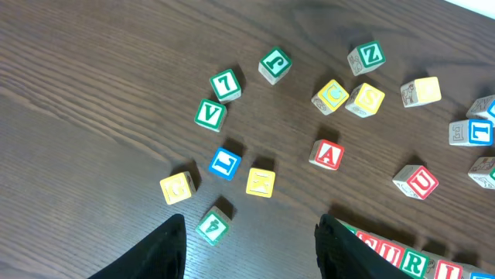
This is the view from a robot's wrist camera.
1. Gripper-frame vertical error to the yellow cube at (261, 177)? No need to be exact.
0.10 m down
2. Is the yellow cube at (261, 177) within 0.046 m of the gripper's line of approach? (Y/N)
N
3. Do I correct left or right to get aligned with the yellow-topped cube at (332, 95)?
Right
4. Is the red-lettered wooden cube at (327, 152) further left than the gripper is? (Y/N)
N
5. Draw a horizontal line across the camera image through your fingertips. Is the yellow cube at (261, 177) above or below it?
Above
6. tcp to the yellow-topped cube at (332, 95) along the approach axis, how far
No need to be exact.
Approx. 0.23 m
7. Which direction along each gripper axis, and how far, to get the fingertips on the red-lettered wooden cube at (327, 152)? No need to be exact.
0.09 m to the right, 0.07 m down, 0.19 m forward
